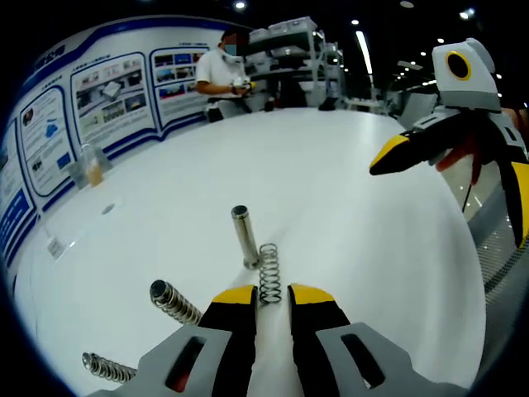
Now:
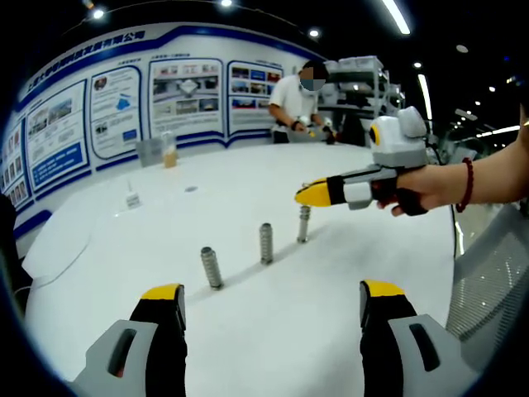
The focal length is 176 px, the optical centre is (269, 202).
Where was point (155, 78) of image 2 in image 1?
[78, 90]
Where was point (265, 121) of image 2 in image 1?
[197, 104]
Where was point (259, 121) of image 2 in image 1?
[190, 105]
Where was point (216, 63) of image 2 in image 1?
[137, 56]
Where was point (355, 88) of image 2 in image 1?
[288, 52]
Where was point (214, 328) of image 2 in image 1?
out of view
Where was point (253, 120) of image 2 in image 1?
[184, 106]
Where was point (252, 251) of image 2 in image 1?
hidden
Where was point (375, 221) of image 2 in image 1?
[358, 191]
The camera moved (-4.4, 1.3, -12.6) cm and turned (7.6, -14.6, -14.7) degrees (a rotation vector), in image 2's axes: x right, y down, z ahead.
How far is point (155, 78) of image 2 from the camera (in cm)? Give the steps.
Match in image 1: (78, 90)
Lens distortion: too large to triangulate
Estimated depth: about 130.0 cm
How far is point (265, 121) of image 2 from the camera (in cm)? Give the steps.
Match in image 1: (197, 104)
Lens distortion: too large to triangulate
Estimated depth: about 247.8 cm
